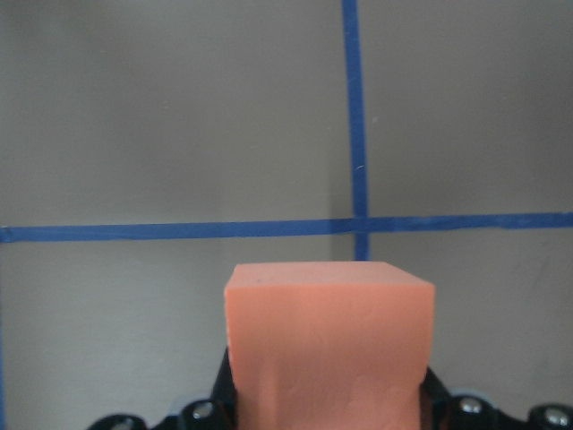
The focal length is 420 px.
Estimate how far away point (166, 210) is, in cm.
26.9
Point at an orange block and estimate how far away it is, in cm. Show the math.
Position in the image: (331, 336)
Endpoints: (229, 345), (430, 345)
Size in pixels = 430 - 229 = 201 px
Physical size ≈ 5.9 cm
Depth = focal length · physical size / size in pixels = 420 · 5.9 / 201 = 12.3 cm
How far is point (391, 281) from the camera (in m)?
0.124
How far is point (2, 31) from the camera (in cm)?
27.1
